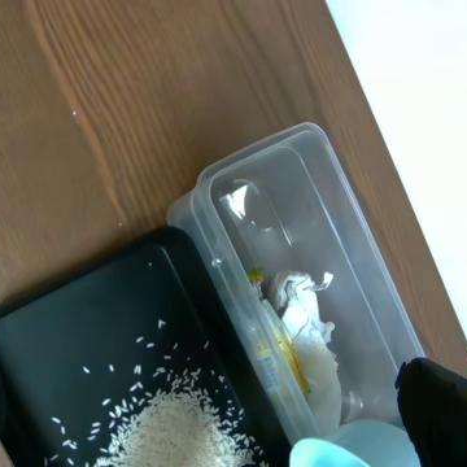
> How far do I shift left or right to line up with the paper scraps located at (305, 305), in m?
0.099 meters right.
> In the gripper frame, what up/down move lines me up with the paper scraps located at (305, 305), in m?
0.158 meters down.
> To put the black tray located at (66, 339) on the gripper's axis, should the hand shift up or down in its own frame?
Down.
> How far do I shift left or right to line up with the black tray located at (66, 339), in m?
0.104 meters left.
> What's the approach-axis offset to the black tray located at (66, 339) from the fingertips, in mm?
Roughly 193 millimeters.
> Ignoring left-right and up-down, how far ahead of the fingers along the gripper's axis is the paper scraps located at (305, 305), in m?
Roughly 0.250 meters.
